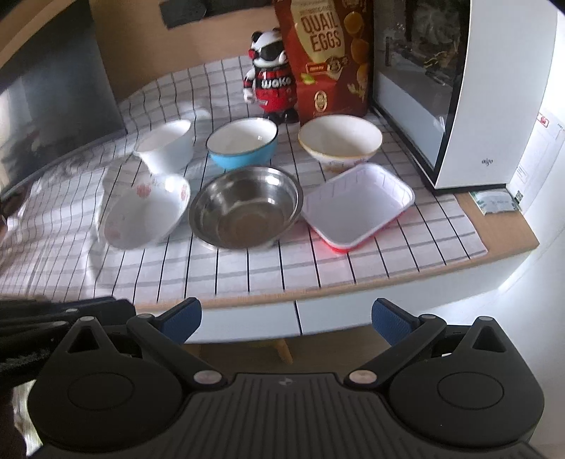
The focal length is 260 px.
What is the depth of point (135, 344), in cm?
7.3
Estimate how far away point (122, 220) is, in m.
0.452
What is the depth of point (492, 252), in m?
0.330
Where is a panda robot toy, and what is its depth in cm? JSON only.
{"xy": [270, 78], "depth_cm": 49.1}
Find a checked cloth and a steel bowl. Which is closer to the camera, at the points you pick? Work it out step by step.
Checked cloth: at (247, 271), depth ≈ 37.1 cm
Steel bowl: at (246, 208), depth ≈ 44.2 cm
Depths: 37.1 < 44.2
Closer: checked cloth
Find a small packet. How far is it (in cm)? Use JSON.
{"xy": [495, 203], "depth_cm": 37.0}
